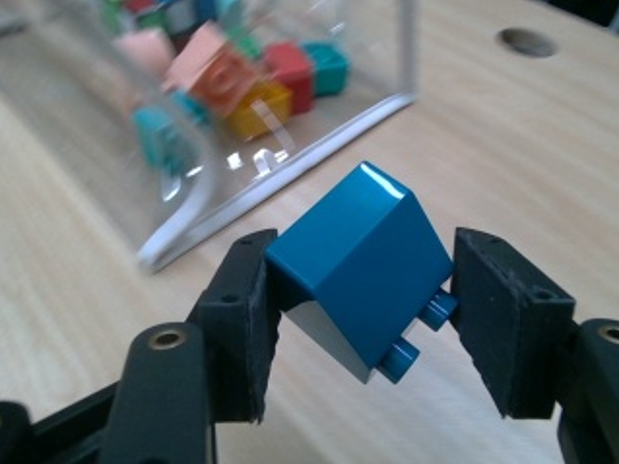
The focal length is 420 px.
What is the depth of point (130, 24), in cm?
22.2
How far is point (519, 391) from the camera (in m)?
0.072
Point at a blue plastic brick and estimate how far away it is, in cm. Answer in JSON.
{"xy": [359, 259], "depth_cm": 8.3}
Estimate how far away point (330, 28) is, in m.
0.343
